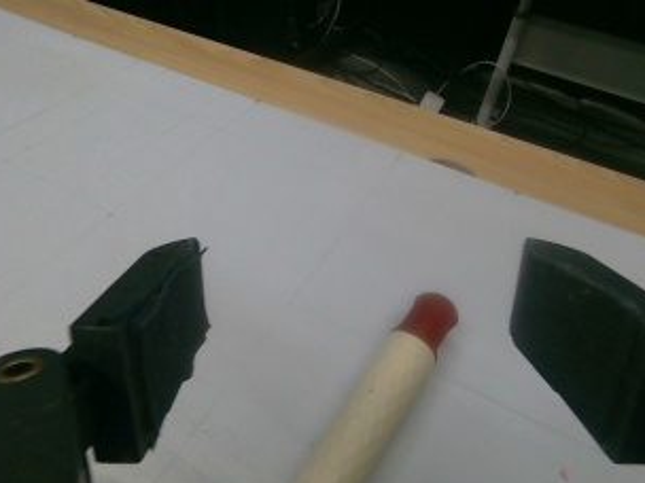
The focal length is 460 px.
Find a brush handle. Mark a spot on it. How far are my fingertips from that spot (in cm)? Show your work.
Where the fingertips would meet: at (358, 280), depth ~ 11.2 cm
Brush handle: at (365, 414), depth ~ 17.3 cm
Forward = object depth - fingertip depth = 17.3 - 11.2 = 6.1 cm
Right of the fingertips ~ 0.8 cm
Down from the fingertips ~ 5.4 cm
Distance = sqrt(forward**2 + right**2 + down**2) = sqrt(6.1**2 + 0.8**2 + 5.4**2) = 8.2 cm
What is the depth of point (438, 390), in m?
0.203
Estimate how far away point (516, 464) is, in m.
0.183
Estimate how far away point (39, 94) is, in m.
0.342
